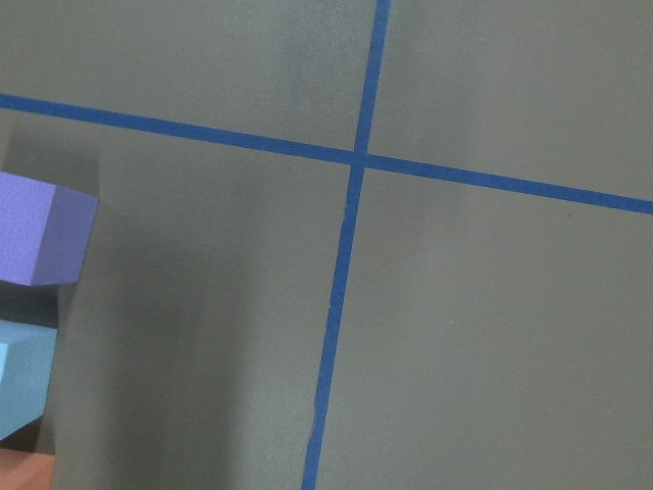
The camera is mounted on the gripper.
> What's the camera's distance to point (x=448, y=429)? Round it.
Point (x=448, y=429) sits about 0.34 m away.
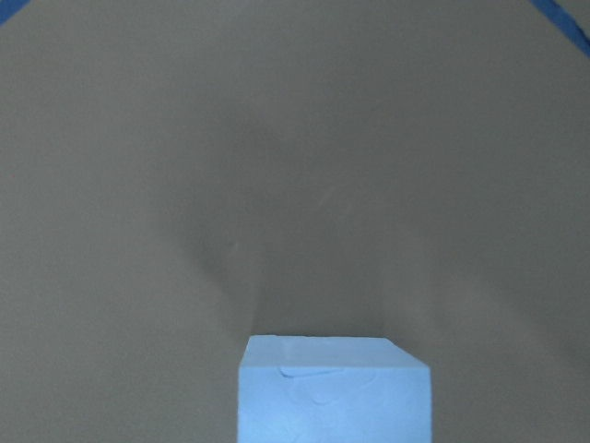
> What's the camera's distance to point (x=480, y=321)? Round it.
Point (x=480, y=321) sits about 0.20 m away.
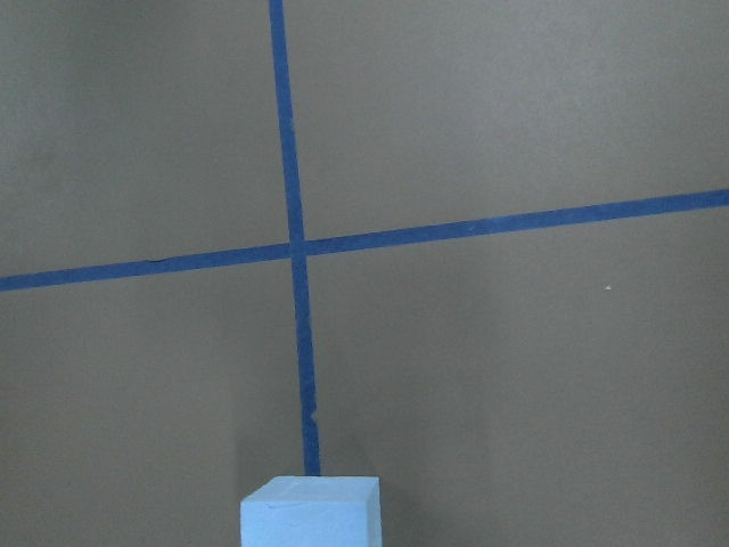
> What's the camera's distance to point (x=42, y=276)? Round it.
Point (x=42, y=276) sits about 0.35 m away.
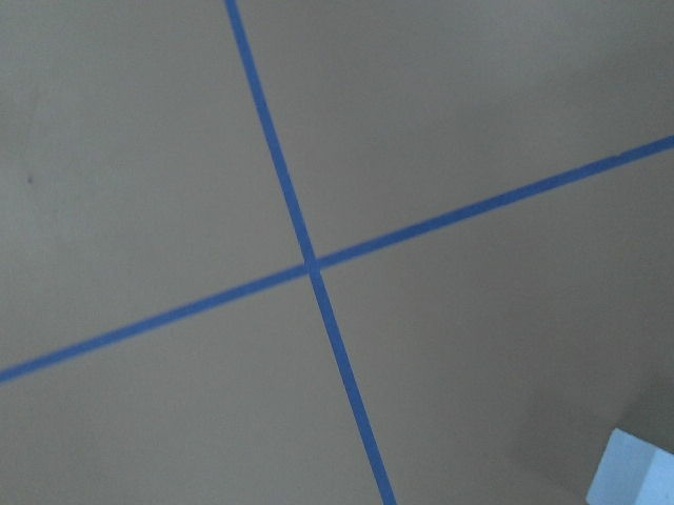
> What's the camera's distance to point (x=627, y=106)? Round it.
Point (x=627, y=106) sits about 0.40 m away.
